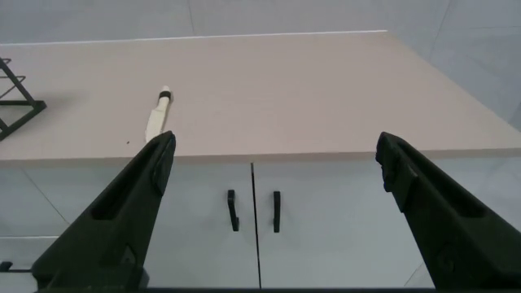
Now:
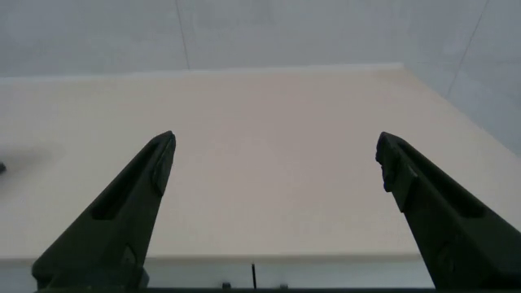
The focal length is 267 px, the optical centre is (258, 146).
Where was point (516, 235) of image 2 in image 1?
on the gripper
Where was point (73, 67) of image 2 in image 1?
[86, 39]
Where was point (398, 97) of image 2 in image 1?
[378, 53]
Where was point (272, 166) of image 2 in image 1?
[267, 100]
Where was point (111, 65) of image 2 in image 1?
[121, 36]
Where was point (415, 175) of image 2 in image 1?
on the gripper
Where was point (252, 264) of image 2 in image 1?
[251, 163]
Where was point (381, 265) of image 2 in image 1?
[356, 167]
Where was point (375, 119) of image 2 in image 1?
[356, 69]
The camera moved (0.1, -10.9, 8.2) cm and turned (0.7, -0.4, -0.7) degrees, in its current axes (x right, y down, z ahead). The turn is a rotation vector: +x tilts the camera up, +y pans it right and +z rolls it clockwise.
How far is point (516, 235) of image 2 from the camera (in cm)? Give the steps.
In image 1: it moves with the camera, so can't triangulate
Estimated depth ≈ 6.7 cm
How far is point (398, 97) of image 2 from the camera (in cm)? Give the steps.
In image 1: (378, 53)
Lens distortion: small
With the camera's turn undone = (378, 53) rotated by (-0.7, 0.4, 0.7) degrees = (381, 58)
Shift in y = 58 - 97 = -39 px
Pixels from centre = 58 - 146 = -88 px
Depth = (focal length × move down - pixels from centre × move ahead) / shift = (267 × (-10.9) - (-88) × 8.2) / (-39) = (-2910.3 - (-721.6)) / (-39) = -2188.7 / (-39) = 56.1 cm
